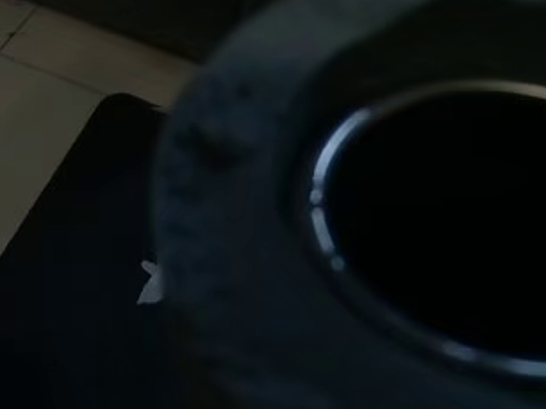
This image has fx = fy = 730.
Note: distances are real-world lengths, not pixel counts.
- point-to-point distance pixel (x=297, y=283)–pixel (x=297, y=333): 0.6 cm
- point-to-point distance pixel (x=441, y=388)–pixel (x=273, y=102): 3.7 cm
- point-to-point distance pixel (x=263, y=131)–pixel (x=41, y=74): 110.2 cm
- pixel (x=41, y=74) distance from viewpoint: 111.1 cm
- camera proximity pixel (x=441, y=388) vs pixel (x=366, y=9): pixel (x=441, y=388)
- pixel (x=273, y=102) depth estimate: 8.3 cm
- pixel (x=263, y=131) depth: 8.1 cm
